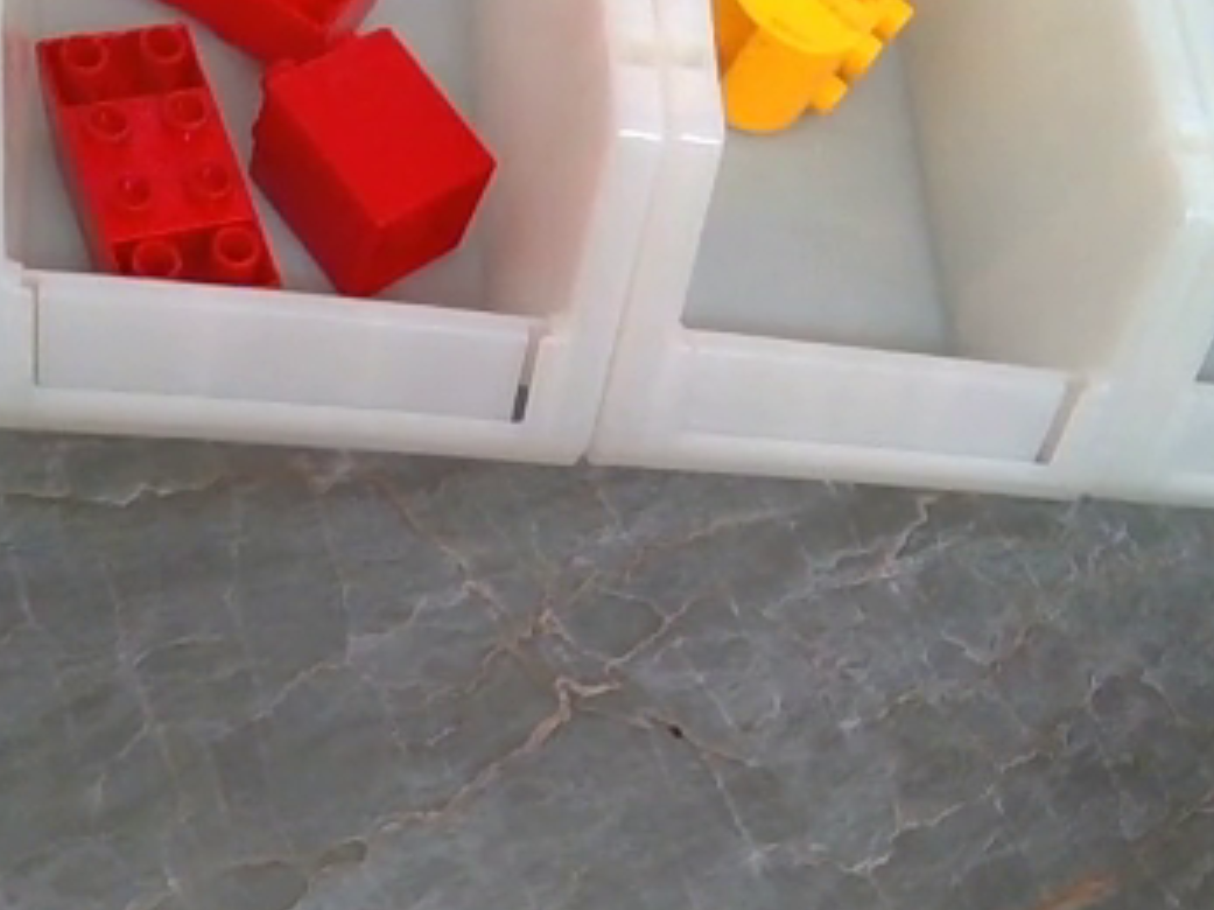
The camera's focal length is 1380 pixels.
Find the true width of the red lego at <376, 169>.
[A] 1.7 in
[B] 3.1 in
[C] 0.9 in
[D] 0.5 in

[A]

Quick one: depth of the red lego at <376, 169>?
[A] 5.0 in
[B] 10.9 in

[B]

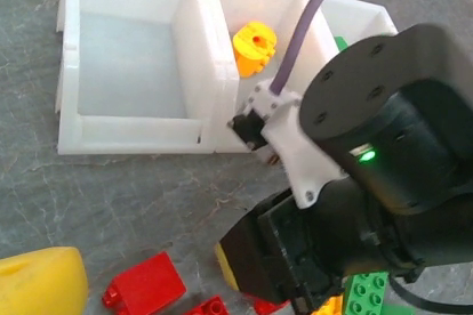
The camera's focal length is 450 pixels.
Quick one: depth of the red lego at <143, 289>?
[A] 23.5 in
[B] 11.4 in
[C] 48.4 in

[B]

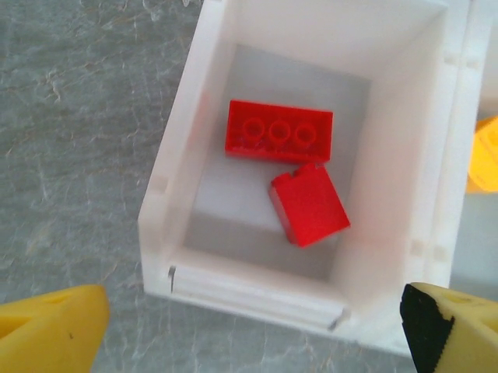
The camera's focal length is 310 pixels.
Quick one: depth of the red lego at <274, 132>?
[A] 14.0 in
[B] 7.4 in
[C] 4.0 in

[B]

